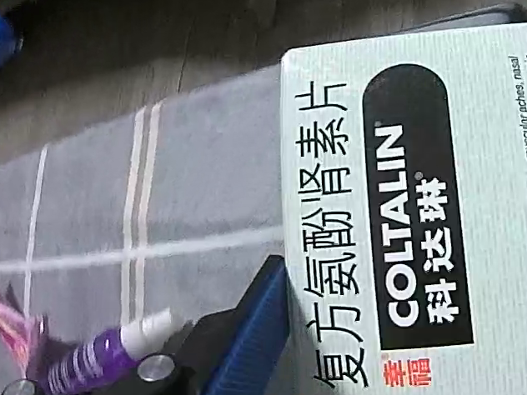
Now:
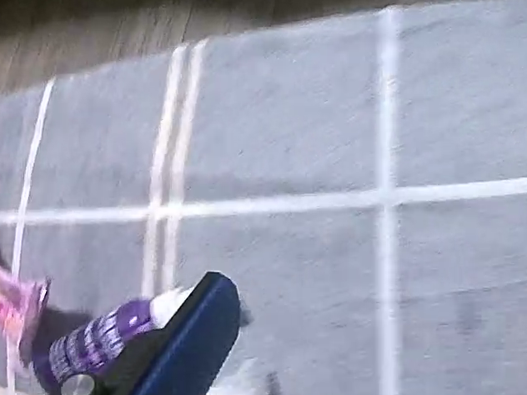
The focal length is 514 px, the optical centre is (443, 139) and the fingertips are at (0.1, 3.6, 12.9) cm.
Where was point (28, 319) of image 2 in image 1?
[32, 349]
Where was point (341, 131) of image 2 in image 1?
[269, 171]
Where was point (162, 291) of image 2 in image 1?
[133, 319]
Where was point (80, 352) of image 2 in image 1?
[70, 374]
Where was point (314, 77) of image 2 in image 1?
[247, 125]
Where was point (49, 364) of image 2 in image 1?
[49, 385]
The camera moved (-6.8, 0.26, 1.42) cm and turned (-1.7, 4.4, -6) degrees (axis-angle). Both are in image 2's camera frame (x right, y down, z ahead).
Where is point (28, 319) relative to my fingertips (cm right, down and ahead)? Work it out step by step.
Same point in image 1: (32, 349)
Lens distortion: too large to triangulate
Estimated depth ≈ 19.2 cm
Right of the camera ≈ -21.9 cm
Down from the camera ≈ 9.6 cm
From the fingertips = (right, down, depth) - fingertips = (-21.9, 9.6, 19.2) - (0.1, 3.6, 12.9) = (-22.0, 6.0, 6.3) cm
Between the fingers? no
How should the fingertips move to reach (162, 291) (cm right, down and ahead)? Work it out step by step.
Same point in image 1: (133, 319)
Lens distortion: too large to triangulate
Estimated depth ≈ 22.9 cm
Right of the camera ≈ -14.5 cm
Down from the camera ≈ 7.9 cm
From the fingertips = (right, down, depth) - fingertips = (-14.5, 7.9, 22.9) - (0.1, 3.6, 12.9) = (-14.6, 4.3, 10.0) cm
Between the fingers? no
